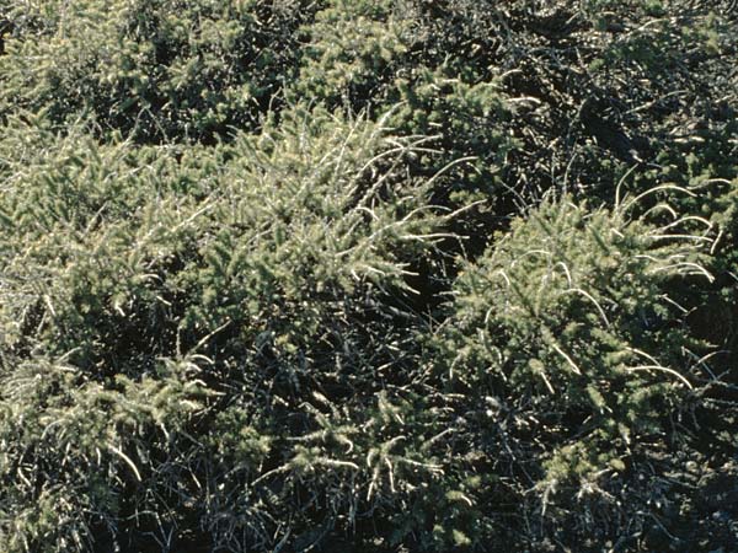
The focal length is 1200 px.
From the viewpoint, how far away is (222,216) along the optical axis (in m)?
5.42

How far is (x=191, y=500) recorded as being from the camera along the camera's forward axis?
5.29 m

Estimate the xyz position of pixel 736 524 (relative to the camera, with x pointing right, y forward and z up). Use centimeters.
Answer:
(182, 592, -123)

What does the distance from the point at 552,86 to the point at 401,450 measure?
248 centimetres

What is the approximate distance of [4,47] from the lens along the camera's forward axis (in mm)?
7328

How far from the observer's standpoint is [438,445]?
211 inches

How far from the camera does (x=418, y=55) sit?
6277mm

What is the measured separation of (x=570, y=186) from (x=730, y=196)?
82cm

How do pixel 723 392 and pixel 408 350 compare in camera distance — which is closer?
pixel 408 350

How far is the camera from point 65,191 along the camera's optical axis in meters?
5.48

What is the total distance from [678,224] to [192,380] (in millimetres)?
2511

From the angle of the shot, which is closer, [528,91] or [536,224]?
[536,224]

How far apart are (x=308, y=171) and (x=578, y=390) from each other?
1553 millimetres

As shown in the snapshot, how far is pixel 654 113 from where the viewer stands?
6512 millimetres

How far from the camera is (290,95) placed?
6.25m

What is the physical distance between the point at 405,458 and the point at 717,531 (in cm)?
185

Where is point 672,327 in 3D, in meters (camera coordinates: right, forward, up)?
(1.48, 5.83, -0.25)

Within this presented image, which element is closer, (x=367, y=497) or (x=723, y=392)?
(x=367, y=497)

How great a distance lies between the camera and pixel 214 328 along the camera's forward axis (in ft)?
16.9

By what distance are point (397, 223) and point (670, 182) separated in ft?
5.44

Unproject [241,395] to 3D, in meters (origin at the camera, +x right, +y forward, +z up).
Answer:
(-0.56, 5.26, -0.52)
